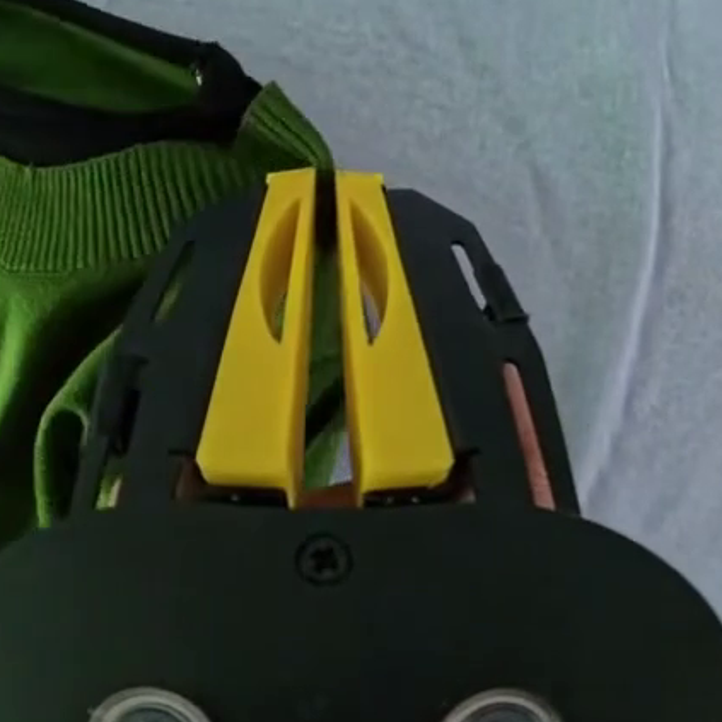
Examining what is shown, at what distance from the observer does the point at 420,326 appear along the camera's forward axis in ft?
0.267

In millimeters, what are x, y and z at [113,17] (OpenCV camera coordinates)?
(-113, -143, 152)

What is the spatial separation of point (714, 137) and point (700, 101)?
0.059 feet

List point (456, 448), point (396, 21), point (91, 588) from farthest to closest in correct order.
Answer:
1. point (396, 21)
2. point (456, 448)
3. point (91, 588)

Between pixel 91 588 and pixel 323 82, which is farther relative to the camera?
pixel 323 82

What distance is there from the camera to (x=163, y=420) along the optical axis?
2.74 inches

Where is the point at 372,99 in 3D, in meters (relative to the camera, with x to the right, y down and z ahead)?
(0.006, -0.102, 0.167)

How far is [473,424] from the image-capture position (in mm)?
73

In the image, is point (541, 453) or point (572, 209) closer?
point (541, 453)

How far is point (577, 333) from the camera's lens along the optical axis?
0.590 feet

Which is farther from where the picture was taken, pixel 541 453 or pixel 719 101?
pixel 719 101

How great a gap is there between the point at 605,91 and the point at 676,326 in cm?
10.5

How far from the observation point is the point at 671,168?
0.558 ft

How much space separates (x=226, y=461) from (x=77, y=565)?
25mm

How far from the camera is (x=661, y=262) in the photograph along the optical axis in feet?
0.577

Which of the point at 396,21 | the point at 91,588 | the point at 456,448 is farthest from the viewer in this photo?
the point at 396,21

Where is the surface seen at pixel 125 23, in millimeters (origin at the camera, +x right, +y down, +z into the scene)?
(-105, -139, 152)

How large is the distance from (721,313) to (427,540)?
0.196 metres

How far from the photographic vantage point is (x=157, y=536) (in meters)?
0.055

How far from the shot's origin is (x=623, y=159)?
0.557 feet

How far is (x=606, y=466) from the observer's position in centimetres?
18.7

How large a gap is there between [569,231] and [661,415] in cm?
8.9

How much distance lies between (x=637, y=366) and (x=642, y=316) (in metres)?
0.020
